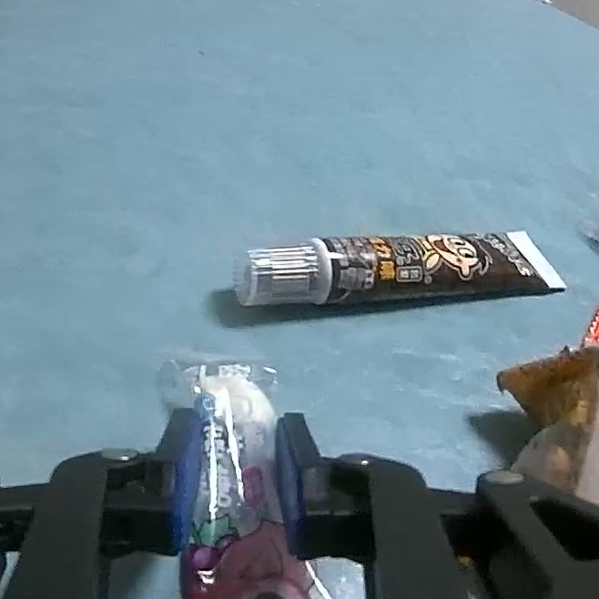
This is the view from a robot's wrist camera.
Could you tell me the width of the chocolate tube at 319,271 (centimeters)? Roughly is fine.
The estimated width of the chocolate tube at 319,271 is 2 cm.
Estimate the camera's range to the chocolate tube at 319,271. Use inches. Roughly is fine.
The distance from the camera to the chocolate tube at 319,271 is 8 in.
